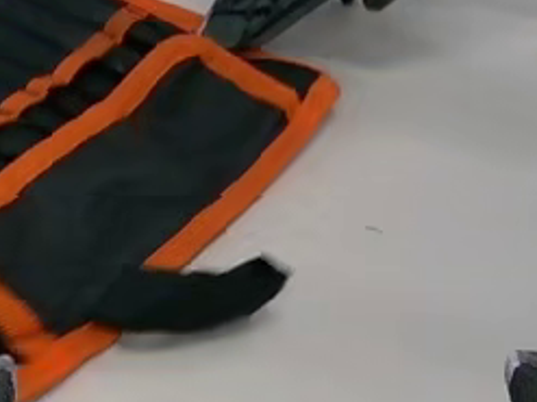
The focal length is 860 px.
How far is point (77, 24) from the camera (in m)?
0.339
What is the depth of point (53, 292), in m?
0.240
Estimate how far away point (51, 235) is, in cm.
25.5
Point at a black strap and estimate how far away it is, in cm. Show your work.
Pixel: (144, 300)
Edges: (93, 305), (279, 290)
Size in pixels = √((279 - 93)² + (305 - 290)²) = 187 px
Physical size ≈ 5.1 cm
Distance from the camera = focal length · physical size / size in pixels = 860 · 5.1 / 187 = 23.5 cm
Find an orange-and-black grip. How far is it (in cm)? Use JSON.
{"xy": [68, 137], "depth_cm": 28.7}
